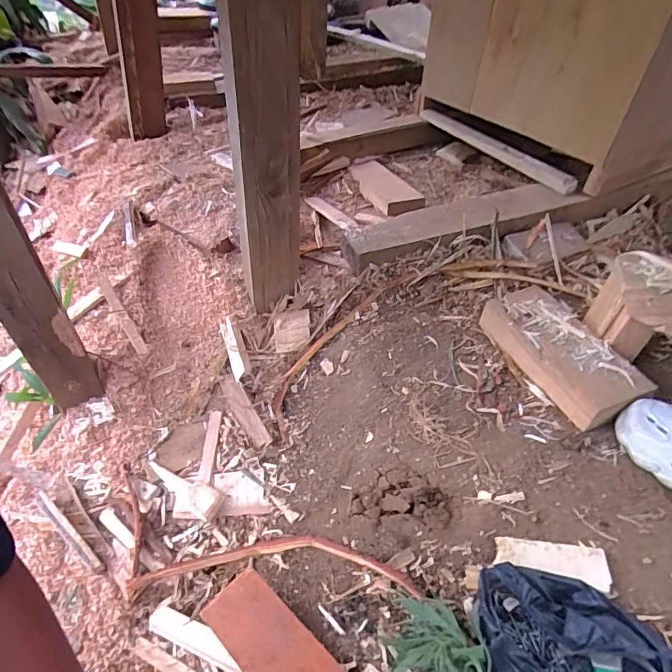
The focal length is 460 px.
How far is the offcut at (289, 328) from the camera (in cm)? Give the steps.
Endpoints: (291, 309), (291, 353)
Physical span ≈ 9.1 cm
Apparent span = 353 - 309 = 44 px
Distance from the camera = focal length * physical span / apparent span = 460 * 9.1 / 44 = 95.1 cm
